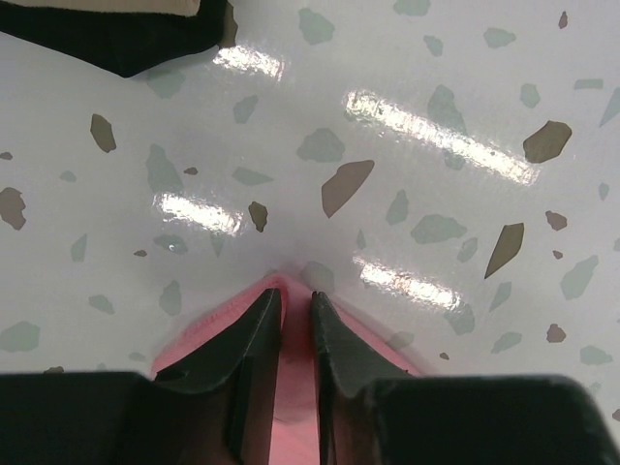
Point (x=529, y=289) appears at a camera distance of 17 centimetres.
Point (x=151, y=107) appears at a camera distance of 14 centimetres.
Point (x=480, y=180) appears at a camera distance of 15 centimetres.
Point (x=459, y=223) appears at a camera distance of 15 centimetres.
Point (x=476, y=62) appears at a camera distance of 14 centimetres.
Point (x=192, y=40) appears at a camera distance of 12 centimetres.
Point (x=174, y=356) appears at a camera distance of 17 centimetres.
